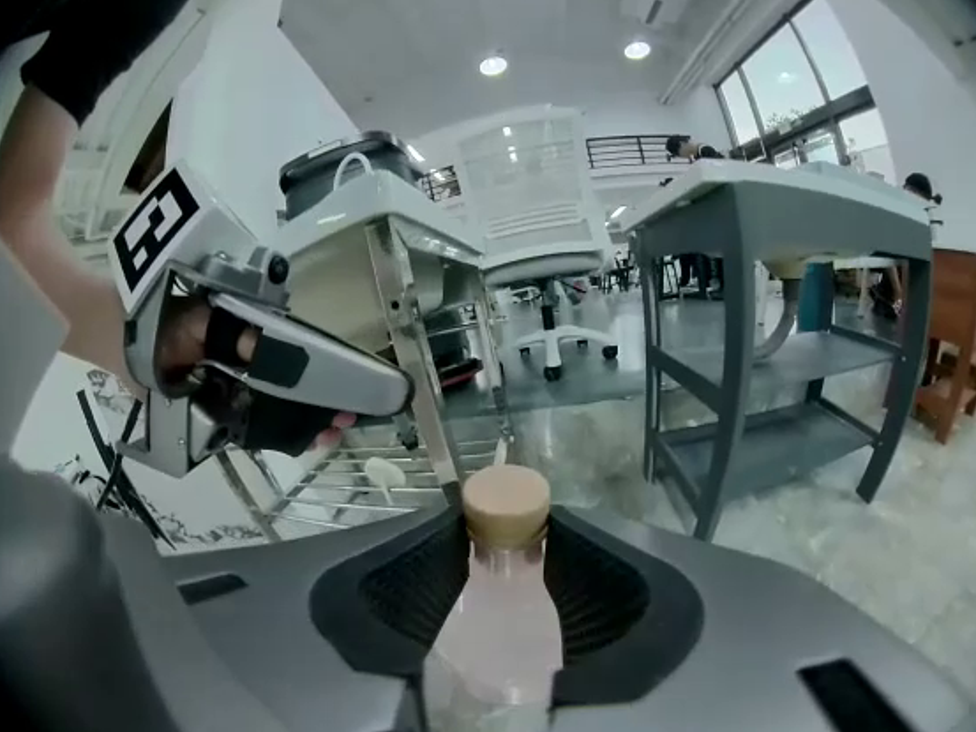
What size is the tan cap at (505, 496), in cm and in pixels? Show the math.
Real span ≈ 3.5 cm
Endpoints: (505, 464), (505, 551)
Span in pixels = 551 - 464 = 87 px
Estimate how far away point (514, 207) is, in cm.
81.9
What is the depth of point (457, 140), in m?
0.678
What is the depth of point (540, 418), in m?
0.793
